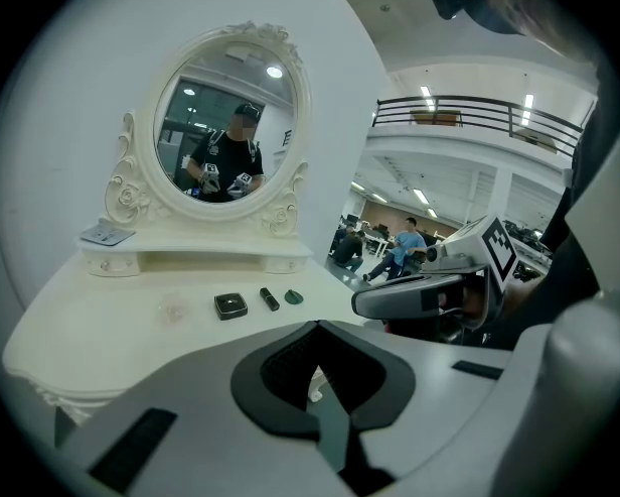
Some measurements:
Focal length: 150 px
1. How far is the compact seen at [228, 305] from where the picture was taken (mm)? Roughly is fine. Leave out the unit.
305
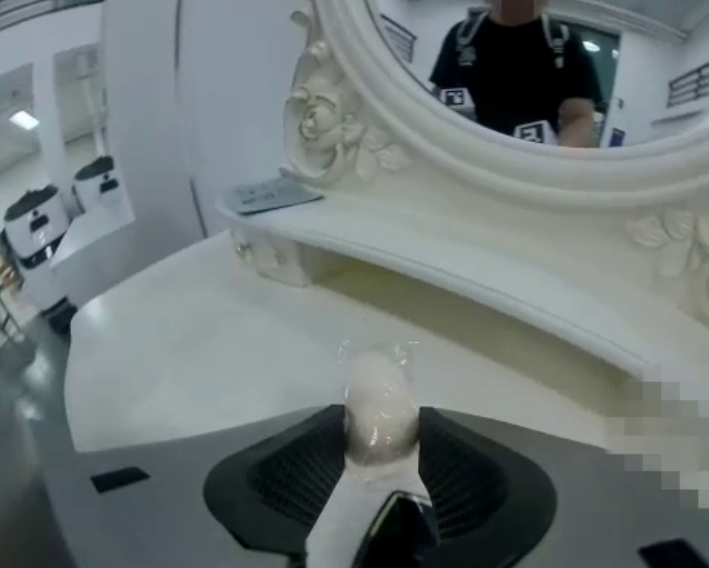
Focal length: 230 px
2. How far is the point at [196, 203] from where the picture was taken (mm)? Roughly is fine. Leave out the unit.
838
